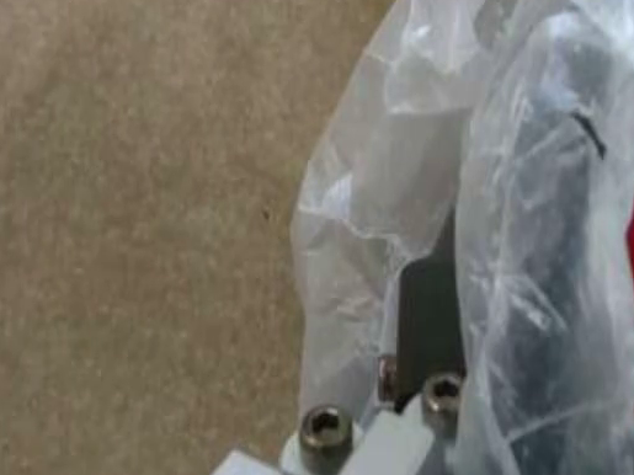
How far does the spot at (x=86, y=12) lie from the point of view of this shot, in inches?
The camera is 19.2 in from the spot at (x=86, y=12).

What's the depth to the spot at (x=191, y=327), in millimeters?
The depth is 419 mm.

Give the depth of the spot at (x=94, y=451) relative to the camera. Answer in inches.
Roughly 15.0 in.

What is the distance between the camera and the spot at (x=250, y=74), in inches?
Close to 19.8 in.

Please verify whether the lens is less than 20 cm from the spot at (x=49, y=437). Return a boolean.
False

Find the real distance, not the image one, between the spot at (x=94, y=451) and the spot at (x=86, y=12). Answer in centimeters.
About 24.6 cm.

